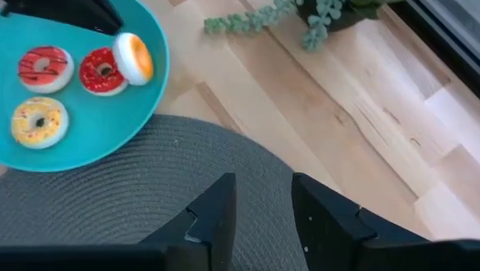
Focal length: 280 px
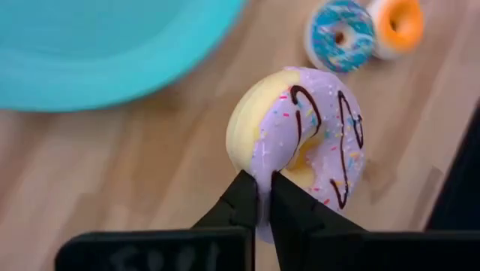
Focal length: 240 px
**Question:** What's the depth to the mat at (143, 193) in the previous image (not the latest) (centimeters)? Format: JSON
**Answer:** {"value_cm": 25.6}

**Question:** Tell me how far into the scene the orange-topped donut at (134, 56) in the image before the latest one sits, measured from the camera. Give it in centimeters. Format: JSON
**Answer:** {"value_cm": 25.2}

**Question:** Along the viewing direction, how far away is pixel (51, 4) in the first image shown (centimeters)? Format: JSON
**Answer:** {"value_cm": 20.5}

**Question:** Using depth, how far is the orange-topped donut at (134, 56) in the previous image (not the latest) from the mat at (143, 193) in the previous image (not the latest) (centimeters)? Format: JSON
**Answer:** {"value_cm": 12.5}

